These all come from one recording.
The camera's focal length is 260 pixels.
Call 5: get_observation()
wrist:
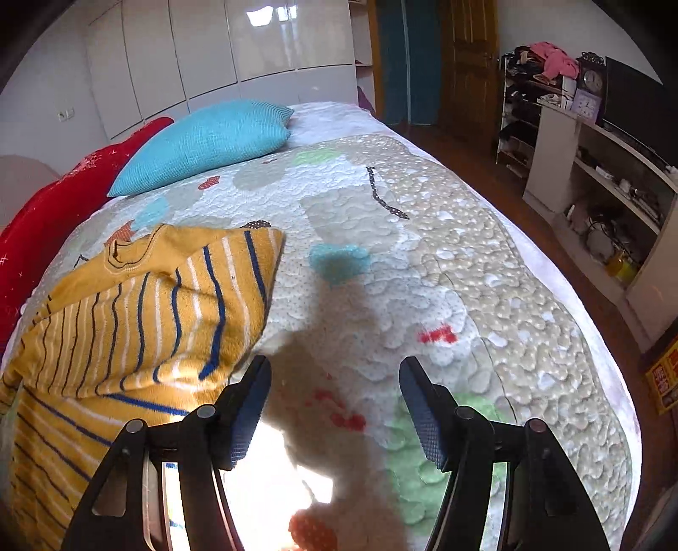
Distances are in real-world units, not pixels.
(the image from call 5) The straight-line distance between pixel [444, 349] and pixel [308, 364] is 9.0 cm.
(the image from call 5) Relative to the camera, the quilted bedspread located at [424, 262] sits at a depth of 21.2 cm.
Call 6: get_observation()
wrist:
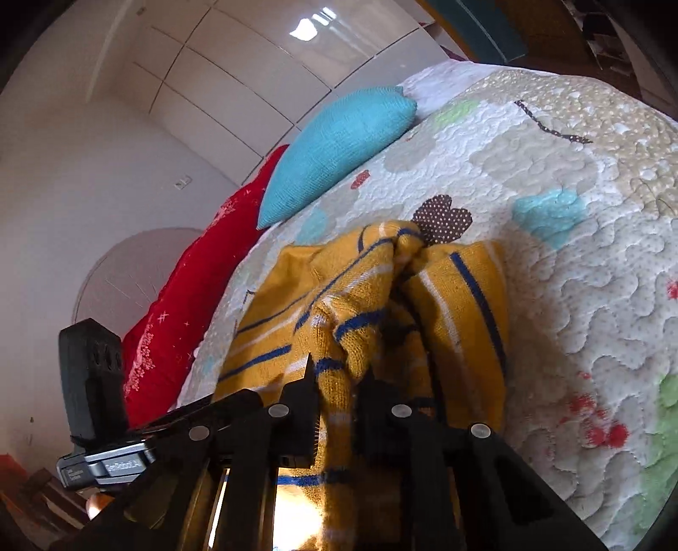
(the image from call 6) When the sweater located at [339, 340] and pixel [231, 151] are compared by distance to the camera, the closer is the sweater located at [339, 340].
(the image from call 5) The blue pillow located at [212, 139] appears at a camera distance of 39.7 cm.
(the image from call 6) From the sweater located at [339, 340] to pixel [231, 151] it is 245.5 cm.
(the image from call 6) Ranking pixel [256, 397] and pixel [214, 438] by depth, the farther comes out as pixel [256, 397].
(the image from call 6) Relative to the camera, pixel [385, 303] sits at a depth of 12.6 cm.
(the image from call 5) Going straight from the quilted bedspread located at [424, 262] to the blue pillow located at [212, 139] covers 44.8 cm.
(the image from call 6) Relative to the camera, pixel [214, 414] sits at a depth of 11.8 cm.
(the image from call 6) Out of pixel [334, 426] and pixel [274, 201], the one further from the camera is pixel [274, 201].
